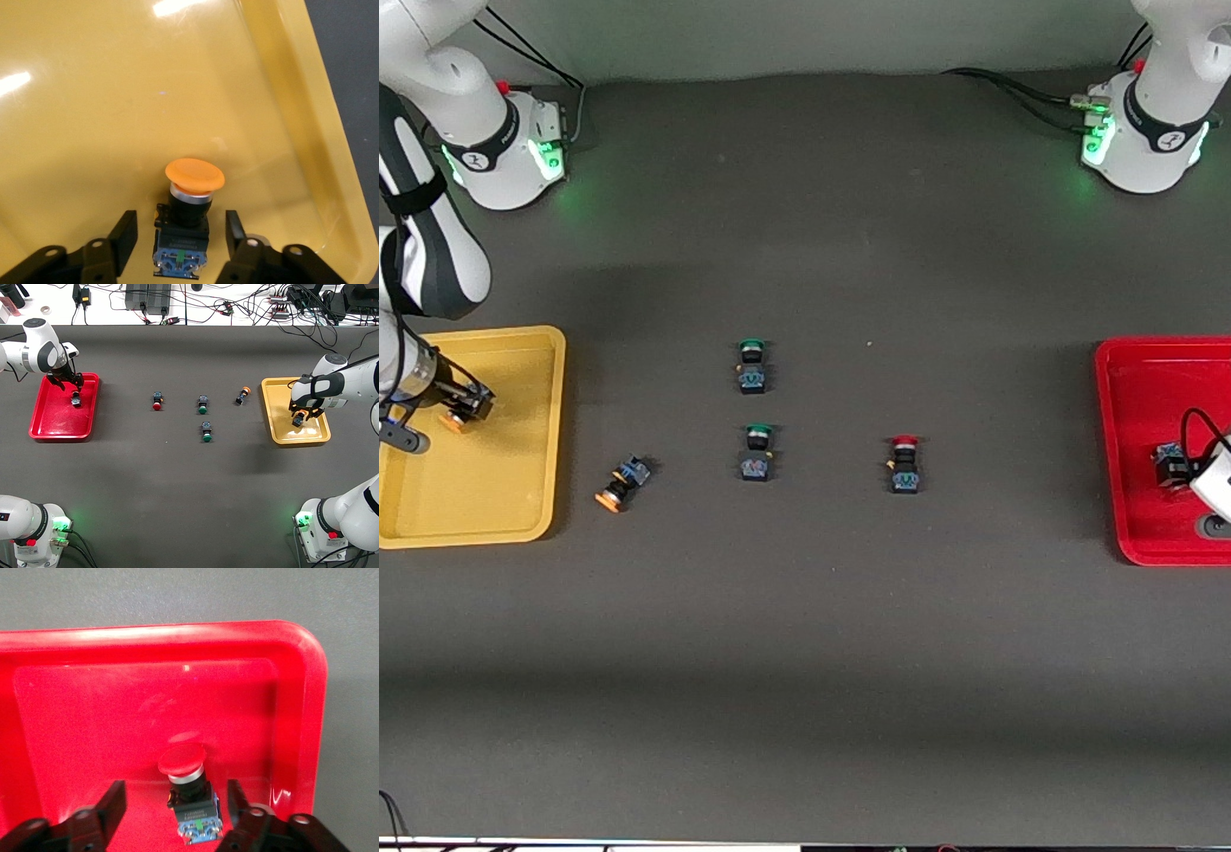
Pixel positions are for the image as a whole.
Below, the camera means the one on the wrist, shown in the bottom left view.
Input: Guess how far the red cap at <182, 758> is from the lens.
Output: 17.7 cm.
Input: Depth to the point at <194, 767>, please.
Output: 16.7 cm.
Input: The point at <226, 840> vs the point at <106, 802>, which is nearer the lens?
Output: The point at <226, 840>.
